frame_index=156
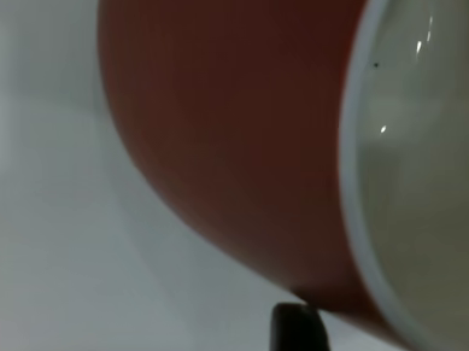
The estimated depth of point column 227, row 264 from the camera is 18.3 cm.
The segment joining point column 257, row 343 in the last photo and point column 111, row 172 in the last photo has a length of 6.3 cm.
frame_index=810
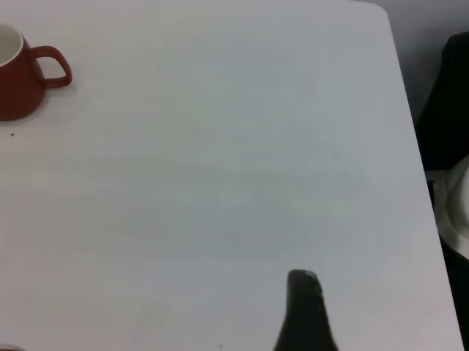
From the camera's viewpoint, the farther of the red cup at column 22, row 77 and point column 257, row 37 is point column 257, row 37.
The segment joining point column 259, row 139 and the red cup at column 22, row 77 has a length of 28.3 cm.
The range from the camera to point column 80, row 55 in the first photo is 15.0 cm.
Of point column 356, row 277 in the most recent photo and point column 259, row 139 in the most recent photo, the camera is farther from point column 259, row 139 in the most recent photo.
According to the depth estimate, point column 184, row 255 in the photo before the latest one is 17.5 cm from the camera.
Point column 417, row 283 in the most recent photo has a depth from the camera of 48.2 cm.
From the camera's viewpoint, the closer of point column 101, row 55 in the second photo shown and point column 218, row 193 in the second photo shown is point column 218, row 193 in the second photo shown.
